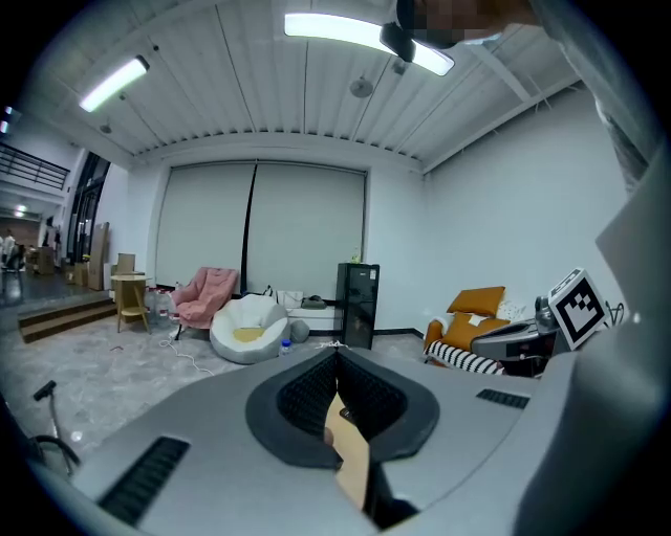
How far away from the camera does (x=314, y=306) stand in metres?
2.128

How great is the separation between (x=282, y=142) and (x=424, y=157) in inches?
89.05

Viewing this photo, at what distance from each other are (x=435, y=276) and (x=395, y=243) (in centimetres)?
78.8

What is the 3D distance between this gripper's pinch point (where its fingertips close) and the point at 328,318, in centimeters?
215.4

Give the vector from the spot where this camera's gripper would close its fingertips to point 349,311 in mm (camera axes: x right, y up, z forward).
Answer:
(163, -388, 1563)

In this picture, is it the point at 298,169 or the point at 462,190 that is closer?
the point at 462,190

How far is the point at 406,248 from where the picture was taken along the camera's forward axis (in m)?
2.281

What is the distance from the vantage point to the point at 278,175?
213.8cm

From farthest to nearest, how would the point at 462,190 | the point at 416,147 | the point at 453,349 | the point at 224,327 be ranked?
the point at 416,147, the point at 462,190, the point at 224,327, the point at 453,349

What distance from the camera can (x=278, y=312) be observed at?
1817 millimetres

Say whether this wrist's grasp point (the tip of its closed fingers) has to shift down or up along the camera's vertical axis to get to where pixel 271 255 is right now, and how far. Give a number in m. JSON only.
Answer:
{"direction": "up", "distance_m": 0.267}

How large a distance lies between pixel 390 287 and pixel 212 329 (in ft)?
7.581

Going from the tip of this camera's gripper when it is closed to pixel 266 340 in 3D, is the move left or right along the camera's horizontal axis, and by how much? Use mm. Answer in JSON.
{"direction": "left", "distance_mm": 670}

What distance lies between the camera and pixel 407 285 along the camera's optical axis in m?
2.301

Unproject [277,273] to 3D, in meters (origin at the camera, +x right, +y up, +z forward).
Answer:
(-0.815, -0.045, 2.213)

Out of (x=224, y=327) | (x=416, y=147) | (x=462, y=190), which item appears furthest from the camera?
(x=416, y=147)

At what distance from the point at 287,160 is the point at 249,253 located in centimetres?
156.9

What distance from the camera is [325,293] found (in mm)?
2310

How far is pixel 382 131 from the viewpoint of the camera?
1744 millimetres

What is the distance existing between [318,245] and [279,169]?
1363mm

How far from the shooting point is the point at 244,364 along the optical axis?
128.5 centimetres

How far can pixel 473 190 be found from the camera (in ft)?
4.800

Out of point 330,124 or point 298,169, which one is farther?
point 298,169

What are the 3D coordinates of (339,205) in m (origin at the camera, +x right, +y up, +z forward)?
(0.082, 0.991, 2.303)

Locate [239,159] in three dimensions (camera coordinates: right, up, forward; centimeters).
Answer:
(-150.6, 178.5, 200.8)

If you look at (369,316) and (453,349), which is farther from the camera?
(369,316)

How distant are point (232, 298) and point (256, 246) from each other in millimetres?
830
